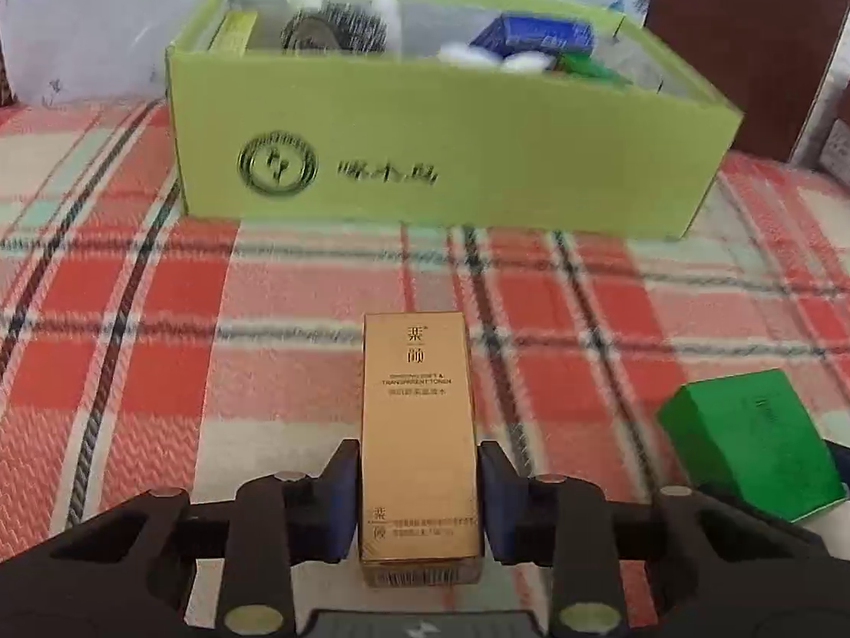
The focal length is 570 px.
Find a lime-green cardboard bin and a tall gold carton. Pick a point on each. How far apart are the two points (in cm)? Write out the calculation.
Lime-green cardboard bin: at (452, 164), depth ≈ 25.4 cm
Tall gold carton: at (419, 410), depth ≈ 14.3 cm
Offset across the image ≈ 9.4 cm
Depth offset = 25.4 − 14.3 = 11.1 cm
Straight-line distance = √(offset across the image² + depth offset²) = √(9.4² + 11.1²) = 14.5 cm
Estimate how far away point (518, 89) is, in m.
0.228
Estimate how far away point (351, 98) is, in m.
0.223
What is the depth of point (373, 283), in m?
0.245
